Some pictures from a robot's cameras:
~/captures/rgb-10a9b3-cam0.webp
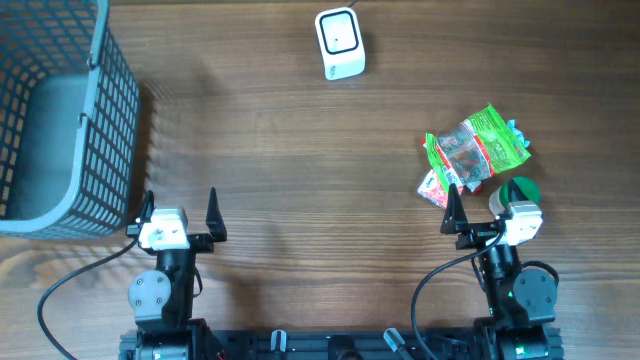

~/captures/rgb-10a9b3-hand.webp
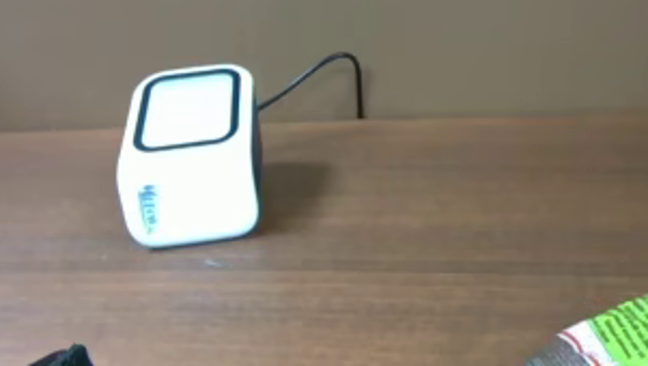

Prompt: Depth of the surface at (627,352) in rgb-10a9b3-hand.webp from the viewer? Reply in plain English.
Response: The estimated depth of the surface at (627,352) in rgb-10a9b3-hand.webp from the camera is 27.1cm.

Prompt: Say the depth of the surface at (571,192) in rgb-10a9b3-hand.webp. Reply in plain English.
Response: Along the camera's viewing axis, the surface at (571,192) in rgb-10a9b3-hand.webp is 48.2cm out.

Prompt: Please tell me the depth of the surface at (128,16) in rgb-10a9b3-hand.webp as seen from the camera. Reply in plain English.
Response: The range from the camera to the surface at (128,16) in rgb-10a9b3-hand.webp is 64.9cm.

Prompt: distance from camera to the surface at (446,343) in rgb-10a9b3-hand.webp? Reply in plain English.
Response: The depth of the surface at (446,343) in rgb-10a9b3-hand.webp is 37.4cm.

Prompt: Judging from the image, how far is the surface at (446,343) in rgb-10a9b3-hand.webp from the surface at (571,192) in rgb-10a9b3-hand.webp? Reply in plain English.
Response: The segment joining the surface at (446,343) in rgb-10a9b3-hand.webp and the surface at (571,192) in rgb-10a9b3-hand.webp has a length of 17.3cm.

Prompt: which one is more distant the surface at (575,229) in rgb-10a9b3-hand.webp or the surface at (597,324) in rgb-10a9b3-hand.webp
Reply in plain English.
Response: Seen from the camera, of the surface at (575,229) in rgb-10a9b3-hand.webp and the surface at (597,324) in rgb-10a9b3-hand.webp the further one is the surface at (575,229) in rgb-10a9b3-hand.webp.

